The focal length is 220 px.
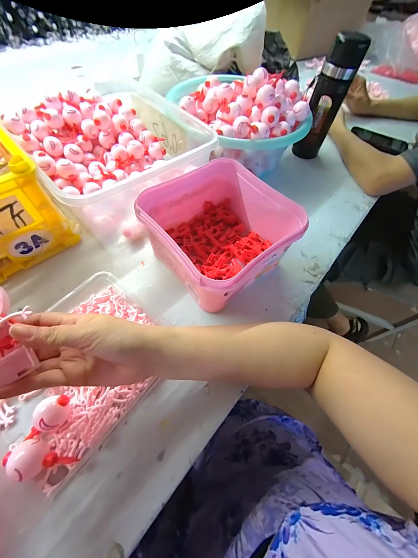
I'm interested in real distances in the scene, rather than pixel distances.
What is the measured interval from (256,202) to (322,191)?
241mm

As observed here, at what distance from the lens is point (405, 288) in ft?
2.41

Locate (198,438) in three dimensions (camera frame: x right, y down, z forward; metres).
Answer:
(-0.012, 0.191, 0.262)

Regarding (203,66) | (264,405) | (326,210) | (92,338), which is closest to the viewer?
(92,338)

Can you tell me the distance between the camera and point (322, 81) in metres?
0.47

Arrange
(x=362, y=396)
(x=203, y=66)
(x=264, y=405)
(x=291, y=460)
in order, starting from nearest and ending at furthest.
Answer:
(x=362, y=396)
(x=291, y=460)
(x=264, y=405)
(x=203, y=66)

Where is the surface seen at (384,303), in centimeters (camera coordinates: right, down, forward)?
(92.1, 12.9, 114.7)

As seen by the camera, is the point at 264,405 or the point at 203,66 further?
the point at 203,66

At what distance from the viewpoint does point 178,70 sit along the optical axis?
2.087 feet

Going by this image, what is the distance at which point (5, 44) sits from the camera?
0.86 metres

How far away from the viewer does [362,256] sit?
70.3 cm

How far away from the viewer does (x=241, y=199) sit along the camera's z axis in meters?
0.40

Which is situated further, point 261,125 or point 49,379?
point 261,125

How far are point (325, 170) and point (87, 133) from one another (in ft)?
1.86

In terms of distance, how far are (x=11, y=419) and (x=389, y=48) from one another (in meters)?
1.68

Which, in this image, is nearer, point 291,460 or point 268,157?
point 291,460

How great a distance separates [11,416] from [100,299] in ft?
0.54

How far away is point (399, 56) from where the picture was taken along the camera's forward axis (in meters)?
0.90

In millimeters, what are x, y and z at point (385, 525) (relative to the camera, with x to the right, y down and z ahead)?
(148, 206, 184)

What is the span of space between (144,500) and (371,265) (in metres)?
0.80

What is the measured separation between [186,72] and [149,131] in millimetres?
319

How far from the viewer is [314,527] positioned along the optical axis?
8.10 inches

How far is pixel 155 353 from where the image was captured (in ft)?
0.71
